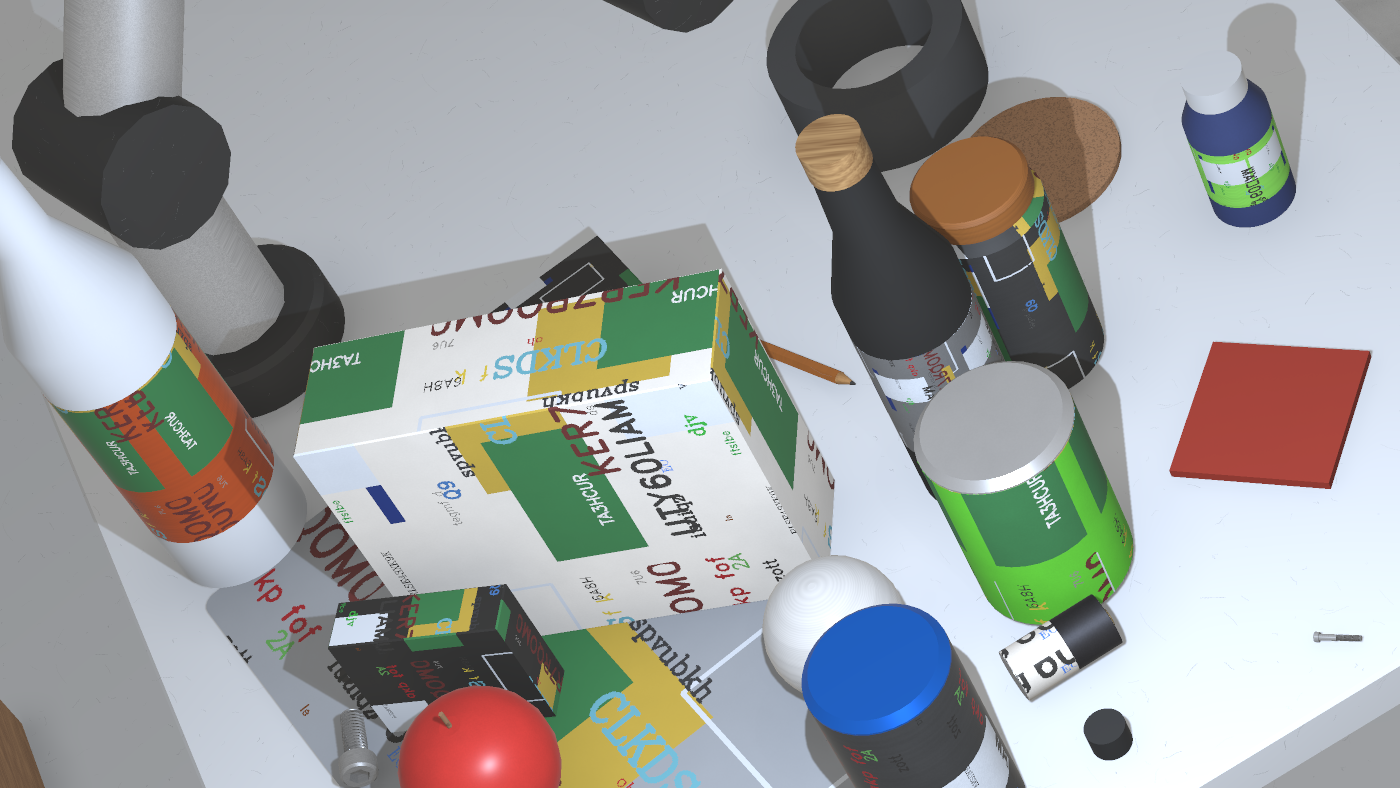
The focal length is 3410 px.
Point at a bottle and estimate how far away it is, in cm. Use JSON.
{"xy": [892, 279], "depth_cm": 151.5}
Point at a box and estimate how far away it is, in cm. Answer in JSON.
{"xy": [442, 650], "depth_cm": 160.1}
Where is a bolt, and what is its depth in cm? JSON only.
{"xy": [1335, 637], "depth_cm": 150.2}
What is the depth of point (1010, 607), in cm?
156.0
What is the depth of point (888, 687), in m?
1.42
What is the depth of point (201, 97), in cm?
203.8
